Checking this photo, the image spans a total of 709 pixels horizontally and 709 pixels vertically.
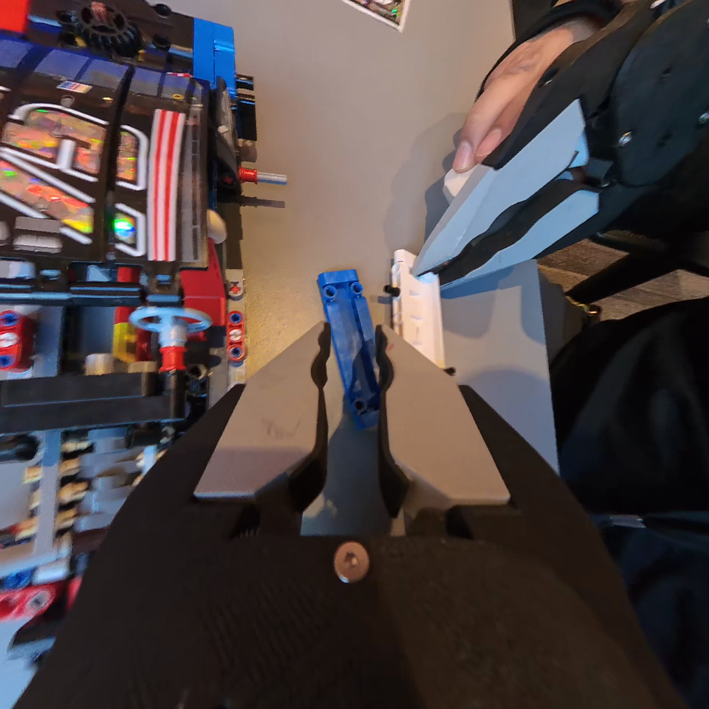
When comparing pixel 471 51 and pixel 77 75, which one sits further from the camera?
pixel 471 51

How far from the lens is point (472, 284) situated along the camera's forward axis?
204 mm

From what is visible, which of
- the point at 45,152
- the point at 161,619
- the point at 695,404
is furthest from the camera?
the point at 695,404

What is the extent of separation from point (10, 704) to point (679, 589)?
1.065ft

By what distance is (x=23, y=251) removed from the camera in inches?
3.05

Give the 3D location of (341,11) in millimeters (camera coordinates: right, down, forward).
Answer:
(-10, -257, 223)

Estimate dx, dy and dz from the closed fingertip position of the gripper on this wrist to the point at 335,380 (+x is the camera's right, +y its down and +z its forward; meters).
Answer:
(-0.010, 0.029, 0.012)

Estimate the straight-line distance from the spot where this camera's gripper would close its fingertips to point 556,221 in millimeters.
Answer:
130

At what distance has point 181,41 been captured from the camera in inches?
5.01

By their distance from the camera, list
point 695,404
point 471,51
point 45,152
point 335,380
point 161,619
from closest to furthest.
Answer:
1. point 161,619
2. point 45,152
3. point 335,380
4. point 695,404
5. point 471,51

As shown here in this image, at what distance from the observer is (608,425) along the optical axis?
0.705 feet

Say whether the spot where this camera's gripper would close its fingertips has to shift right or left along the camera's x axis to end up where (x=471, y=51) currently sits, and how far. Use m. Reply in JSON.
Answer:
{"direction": "right", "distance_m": 0.100}

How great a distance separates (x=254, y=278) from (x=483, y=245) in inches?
5.36

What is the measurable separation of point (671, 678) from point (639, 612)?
0.108 ft

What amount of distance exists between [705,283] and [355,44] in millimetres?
1977

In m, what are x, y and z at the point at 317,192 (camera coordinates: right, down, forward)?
(-0.023, -0.101, 0.186)

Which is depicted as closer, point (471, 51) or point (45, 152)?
point (45, 152)

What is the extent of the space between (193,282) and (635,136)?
217 millimetres

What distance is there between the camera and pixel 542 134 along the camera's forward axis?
0.137 metres

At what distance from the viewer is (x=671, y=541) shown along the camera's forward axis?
18.2 cm

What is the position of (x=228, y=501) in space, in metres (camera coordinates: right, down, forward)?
(-0.027, 0.031, 0.063)

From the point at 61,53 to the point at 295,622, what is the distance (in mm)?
174

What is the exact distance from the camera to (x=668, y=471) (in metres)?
0.187

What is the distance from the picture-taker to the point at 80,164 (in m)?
0.085

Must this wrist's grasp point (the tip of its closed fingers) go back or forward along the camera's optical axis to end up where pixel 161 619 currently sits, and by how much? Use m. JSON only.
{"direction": "back", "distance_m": 0.109}

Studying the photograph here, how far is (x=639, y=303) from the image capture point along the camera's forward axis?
125.6cm

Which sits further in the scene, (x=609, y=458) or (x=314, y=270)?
(x=609, y=458)
